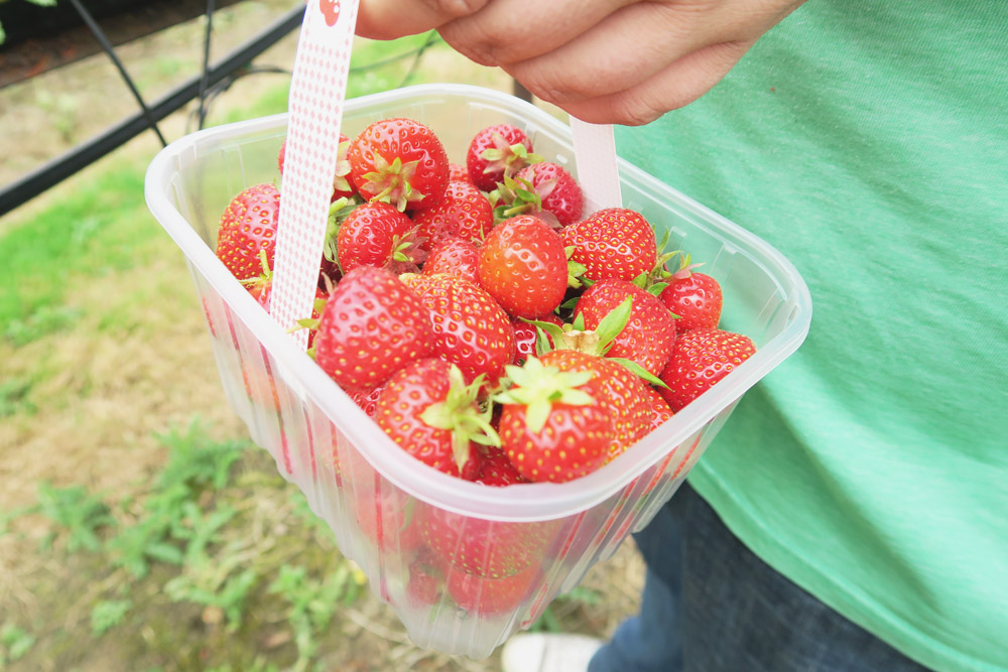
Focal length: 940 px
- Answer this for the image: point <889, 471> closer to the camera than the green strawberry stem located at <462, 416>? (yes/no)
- no
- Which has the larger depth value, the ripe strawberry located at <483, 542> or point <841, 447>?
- point <841, 447>
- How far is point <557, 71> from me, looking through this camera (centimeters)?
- 25.2 centimeters
